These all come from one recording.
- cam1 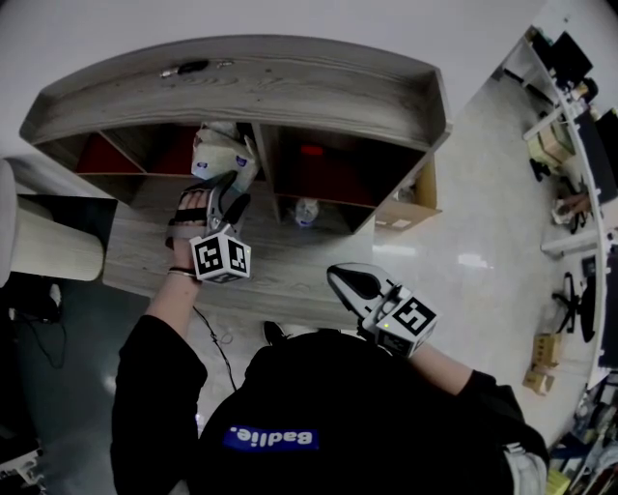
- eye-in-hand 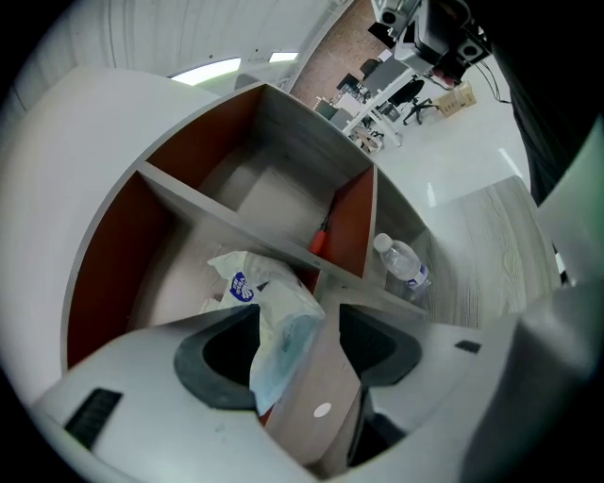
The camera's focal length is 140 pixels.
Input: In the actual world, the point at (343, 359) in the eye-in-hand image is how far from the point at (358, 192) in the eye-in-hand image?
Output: Somewhere around 38.0 centimeters.
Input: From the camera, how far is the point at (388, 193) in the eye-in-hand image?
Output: Roughly 31.0 centimeters.
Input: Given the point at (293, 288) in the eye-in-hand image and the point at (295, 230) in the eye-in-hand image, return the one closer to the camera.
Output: That would be the point at (293, 288) in the eye-in-hand image.
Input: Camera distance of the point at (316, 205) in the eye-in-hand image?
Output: It's roughly 32.8 centimeters from the lens.
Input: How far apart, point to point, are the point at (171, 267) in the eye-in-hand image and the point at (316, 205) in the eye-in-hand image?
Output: roughly 30.7 centimeters
